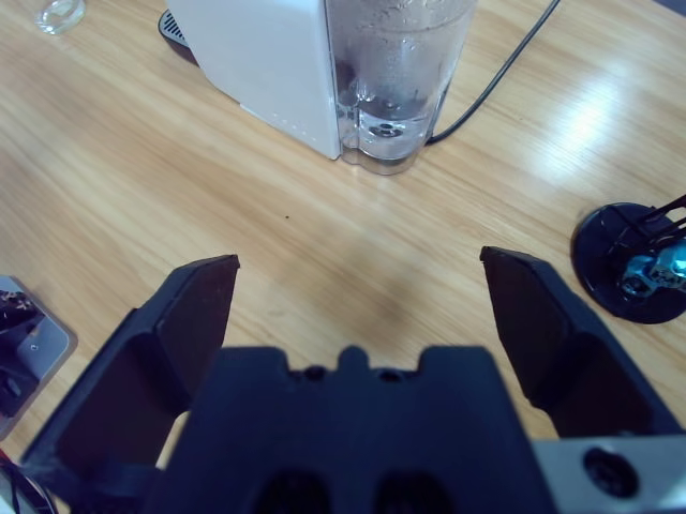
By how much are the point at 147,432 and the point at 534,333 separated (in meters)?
0.10

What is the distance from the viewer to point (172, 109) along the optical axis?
13.44 inches

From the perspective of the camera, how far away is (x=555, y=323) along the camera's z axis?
0.253 feet

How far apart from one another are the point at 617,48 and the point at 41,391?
674 mm

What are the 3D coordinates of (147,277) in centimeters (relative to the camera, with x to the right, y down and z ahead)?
(-18.6, 0.6, 29.0)

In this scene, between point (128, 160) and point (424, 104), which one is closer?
point (424, 104)

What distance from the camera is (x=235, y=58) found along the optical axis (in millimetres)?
269

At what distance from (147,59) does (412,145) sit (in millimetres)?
331

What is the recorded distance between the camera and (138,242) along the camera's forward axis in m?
0.30

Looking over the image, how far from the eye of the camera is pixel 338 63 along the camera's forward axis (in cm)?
21.4

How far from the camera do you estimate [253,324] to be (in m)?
0.28

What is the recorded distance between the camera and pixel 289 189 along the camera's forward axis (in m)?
0.31

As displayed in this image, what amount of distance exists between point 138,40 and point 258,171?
0.812 ft

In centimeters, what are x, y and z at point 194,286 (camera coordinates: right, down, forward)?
(-4.4, 0.4, 8.9)

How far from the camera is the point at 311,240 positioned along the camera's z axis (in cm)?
29.5

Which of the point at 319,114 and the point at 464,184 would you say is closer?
the point at 319,114

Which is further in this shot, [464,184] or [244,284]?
[464,184]

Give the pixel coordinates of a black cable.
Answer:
(507, 64)
